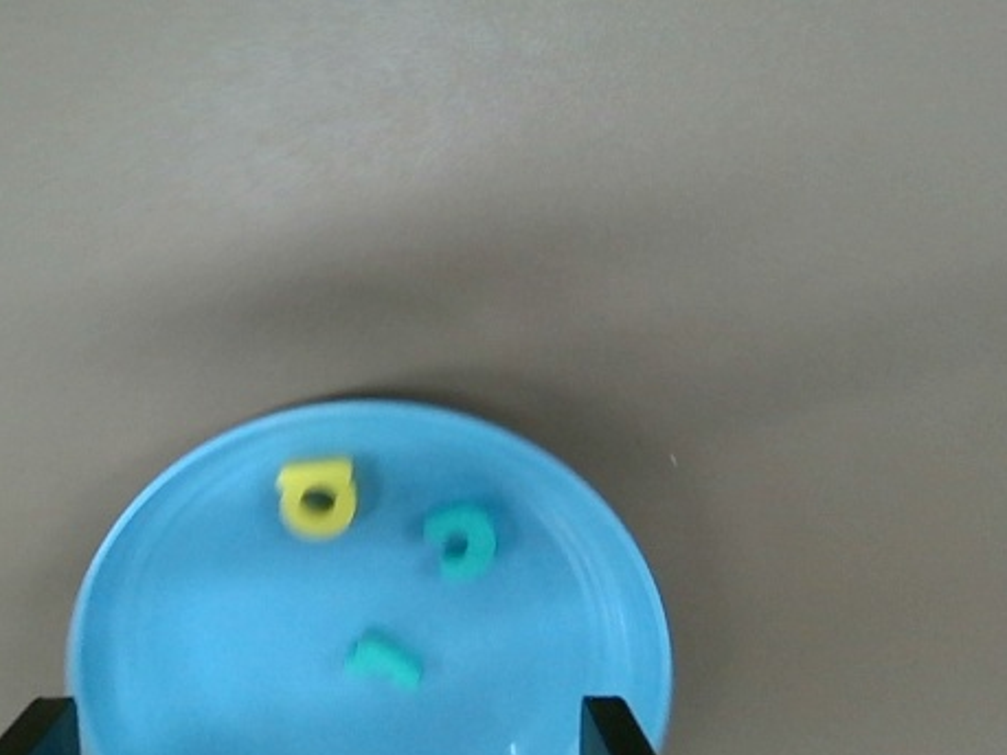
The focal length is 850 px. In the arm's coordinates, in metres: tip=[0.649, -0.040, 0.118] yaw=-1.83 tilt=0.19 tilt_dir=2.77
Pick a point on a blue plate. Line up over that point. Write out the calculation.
Blue plate: at (249, 734)
Going straight down, the gripper lands at: (360, 493)
Error right in the image: about -0.043 m
Error up in the image: about -0.091 m
Image right, in the arm's axes = (cos(yaw), sin(yaw)) = (cos(-1.83), sin(-1.83)) = (-0.256, -0.967)
Image up, in the arm's axes = (-sin(yaw), cos(yaw)) = (0.967, -0.256)
Move = error right * image right + error up * image up = -0.043 * (-0.256, -0.967) + (-0.091) * (0.967, -0.256) = (-0.077, 0.065) m
New position = tip + move = (0.649, -0.040) + (-0.077, 0.065) = (0.572, 0.025) m
Distance to move = sqrt((-0.077)^2 + 0.065^2) = 0.101 m
Lined up before moving (within 0.02 m)? 0.101 >= 0.02, so no
